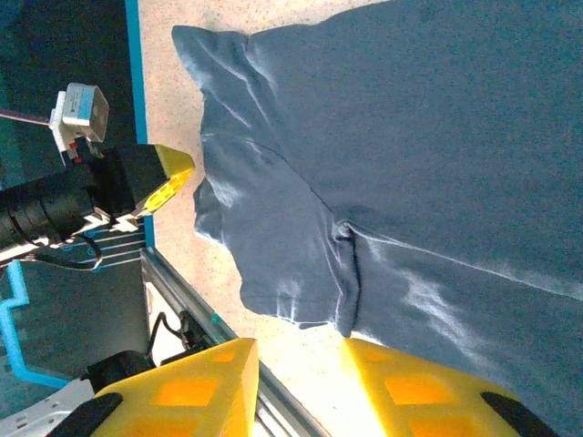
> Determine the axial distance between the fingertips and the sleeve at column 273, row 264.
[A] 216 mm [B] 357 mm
[A]
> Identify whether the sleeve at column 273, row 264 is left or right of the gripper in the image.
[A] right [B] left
[B]
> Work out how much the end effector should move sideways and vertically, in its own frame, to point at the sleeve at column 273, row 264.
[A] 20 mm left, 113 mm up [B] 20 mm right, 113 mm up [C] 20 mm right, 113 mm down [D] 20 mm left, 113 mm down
[D]
